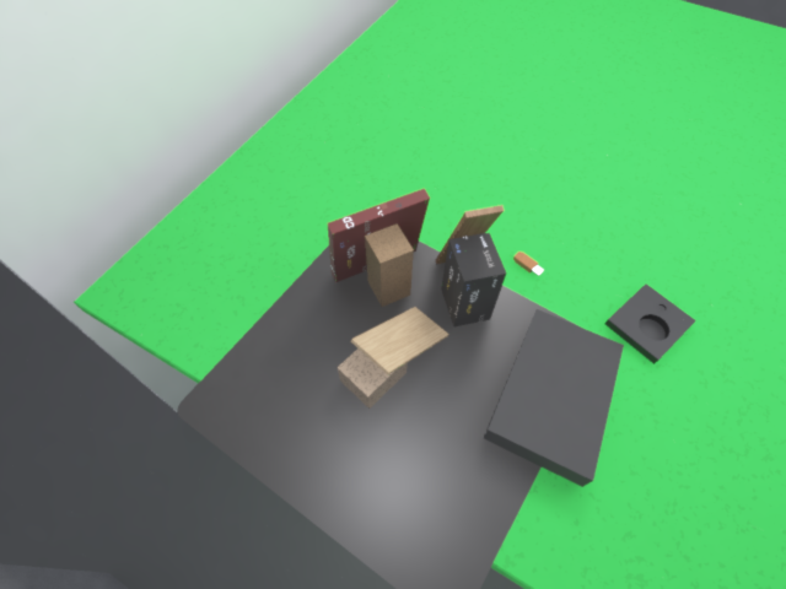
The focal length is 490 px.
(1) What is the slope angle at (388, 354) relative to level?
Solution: 30°.
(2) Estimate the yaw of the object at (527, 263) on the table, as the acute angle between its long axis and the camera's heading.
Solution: 45°.
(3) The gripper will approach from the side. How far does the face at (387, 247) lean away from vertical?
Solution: 90°.
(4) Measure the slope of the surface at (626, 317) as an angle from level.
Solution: 0°.
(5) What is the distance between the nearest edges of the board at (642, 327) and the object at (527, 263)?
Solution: 10.8 centimetres.
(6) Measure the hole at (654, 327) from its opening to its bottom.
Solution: 1.3 centimetres.
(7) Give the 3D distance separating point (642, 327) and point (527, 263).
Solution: 17.4 centimetres.
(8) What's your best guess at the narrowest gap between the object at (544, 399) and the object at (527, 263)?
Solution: 5.3 centimetres.
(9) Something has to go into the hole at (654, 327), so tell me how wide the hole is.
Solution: 3.9 centimetres.
